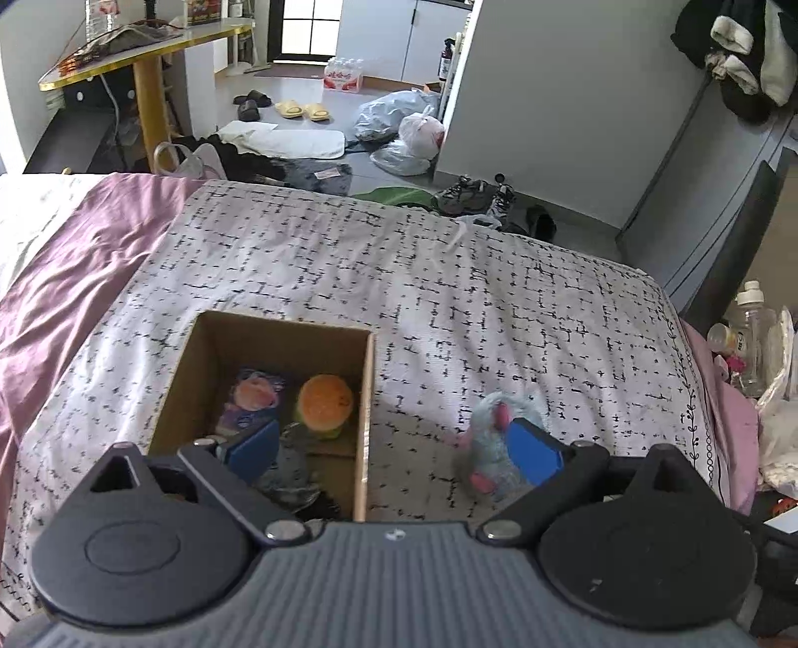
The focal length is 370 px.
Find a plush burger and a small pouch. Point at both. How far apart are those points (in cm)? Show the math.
Plush burger: pixel (324, 405), depth ≈ 30.9 cm
Small pouch: pixel (252, 402), depth ≈ 30.6 cm
Difference across the image ≈ 6.5 cm
Depth difference = 30.9 - 30.6 = 0.3 cm
Total distance = √(difference across the image² + depth difference²) = √(6.5² + 0.3²) = 6.5 cm
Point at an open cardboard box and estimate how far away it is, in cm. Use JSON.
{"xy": [367, 399], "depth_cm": 25.7}
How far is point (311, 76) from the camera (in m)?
2.201
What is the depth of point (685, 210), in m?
1.018
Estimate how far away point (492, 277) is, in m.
0.502
